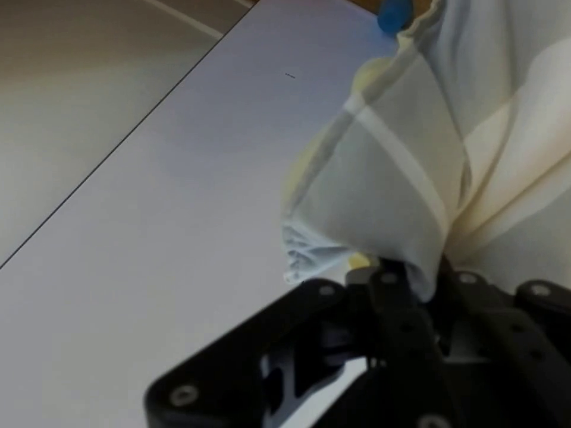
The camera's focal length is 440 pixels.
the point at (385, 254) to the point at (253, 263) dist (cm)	53.9
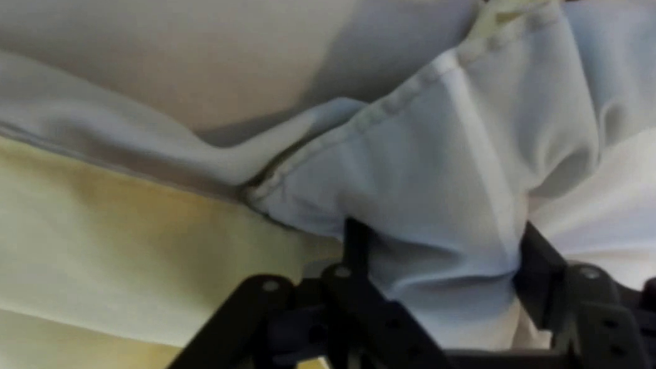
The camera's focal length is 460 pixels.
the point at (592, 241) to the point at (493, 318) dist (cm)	5.6
